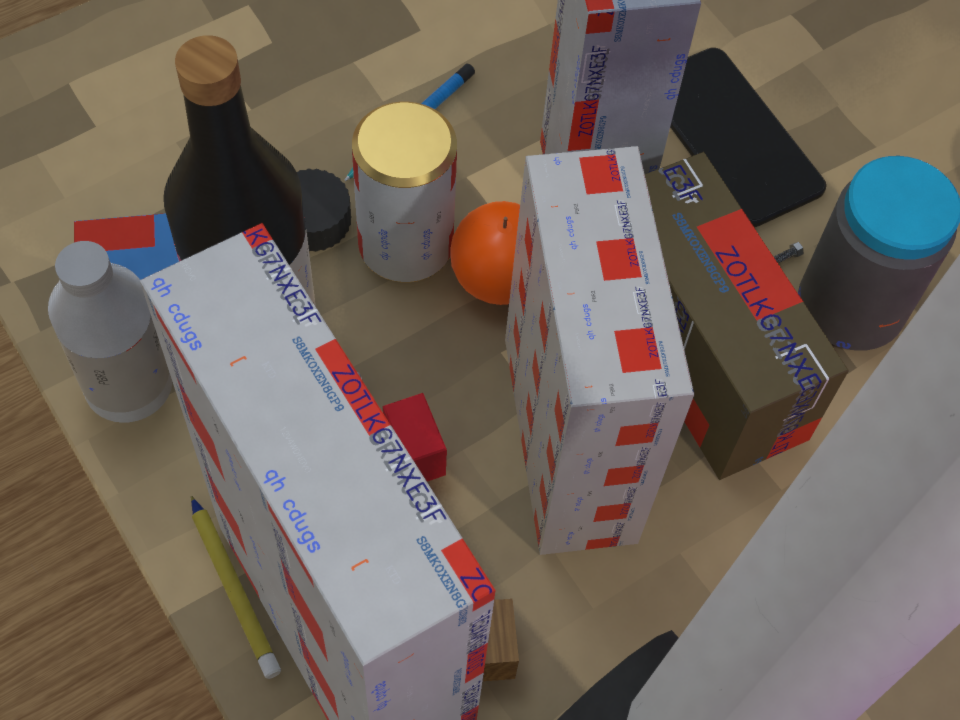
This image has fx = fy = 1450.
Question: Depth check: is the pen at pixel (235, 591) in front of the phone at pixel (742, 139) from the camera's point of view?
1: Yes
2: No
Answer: 1

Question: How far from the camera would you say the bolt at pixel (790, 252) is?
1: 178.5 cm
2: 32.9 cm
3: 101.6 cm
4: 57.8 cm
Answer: 3

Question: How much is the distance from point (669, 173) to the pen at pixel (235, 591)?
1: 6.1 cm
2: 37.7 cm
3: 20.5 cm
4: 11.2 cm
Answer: 2

